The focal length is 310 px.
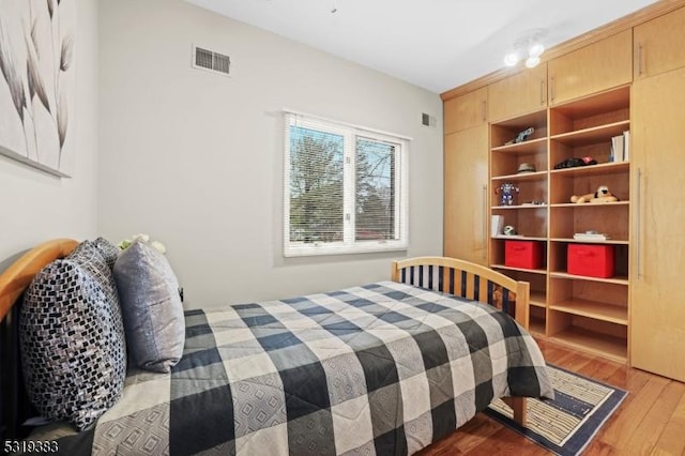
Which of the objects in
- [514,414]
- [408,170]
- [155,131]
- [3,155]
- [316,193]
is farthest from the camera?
[408,170]

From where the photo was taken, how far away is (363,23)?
7.92ft

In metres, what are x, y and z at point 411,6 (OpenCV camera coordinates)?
(0.50, -1.61, 2.24)

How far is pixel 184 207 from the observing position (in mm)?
2178

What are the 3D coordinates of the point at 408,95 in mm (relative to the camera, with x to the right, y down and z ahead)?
(734, -1474, 3418)

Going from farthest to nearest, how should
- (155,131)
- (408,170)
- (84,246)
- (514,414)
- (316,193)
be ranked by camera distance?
(408,170)
(316,193)
(155,131)
(514,414)
(84,246)

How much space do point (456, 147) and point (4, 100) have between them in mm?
3645

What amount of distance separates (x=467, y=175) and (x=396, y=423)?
2966mm

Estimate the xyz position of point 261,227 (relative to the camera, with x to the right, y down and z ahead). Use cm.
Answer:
(-66, 0, 249)

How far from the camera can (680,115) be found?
6.95 ft

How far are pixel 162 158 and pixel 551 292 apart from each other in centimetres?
344

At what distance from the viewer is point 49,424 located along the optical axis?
0.74 metres

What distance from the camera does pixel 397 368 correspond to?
1.22 m

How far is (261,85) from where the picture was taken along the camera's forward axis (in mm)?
2480

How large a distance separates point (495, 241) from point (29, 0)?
368 centimetres

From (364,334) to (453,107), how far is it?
322 cm

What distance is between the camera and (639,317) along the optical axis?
230cm

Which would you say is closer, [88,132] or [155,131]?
[88,132]

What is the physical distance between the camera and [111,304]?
2.96 feet

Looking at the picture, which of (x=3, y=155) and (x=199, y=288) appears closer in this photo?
(x=3, y=155)

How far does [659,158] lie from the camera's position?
2.20 meters

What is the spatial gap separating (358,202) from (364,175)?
30 centimetres

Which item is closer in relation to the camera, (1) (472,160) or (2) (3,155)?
(2) (3,155)
